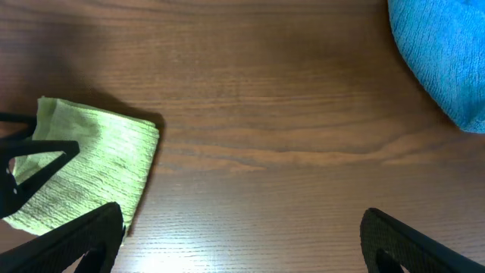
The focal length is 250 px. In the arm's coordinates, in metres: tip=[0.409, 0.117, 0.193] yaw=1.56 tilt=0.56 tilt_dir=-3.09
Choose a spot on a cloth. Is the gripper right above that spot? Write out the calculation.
Cloth: pixel (101, 177)
Going straight down, the gripper lands at: (247, 186)
Gap right in the picture ≈ -0.162 m
Gap up in the picture ≈ 0.009 m
Picture right, in the arm's axes = (cos(yaw), sin(yaw)) = (cos(1.56), sin(1.56)) = (0.011, 1.000)
Picture up, in the arm's axes = (-sin(yaw), cos(yaw)) = (-1.000, 0.011)
Move = gap right · picture right + gap up · picture up = -0.162 · (0.011, 1.000) + 0.009 · (-1.000, 0.011) = (-0.011, -0.162) m
Target = tip + move = (0.409, 0.117) + (-0.011, -0.162) = (0.398, -0.045) m
Distance to move = √((-0.011)² + (-0.162)²) = 0.162 m
Lined up (within 0.02 m)? 0.162 ≥ 0.02, so no
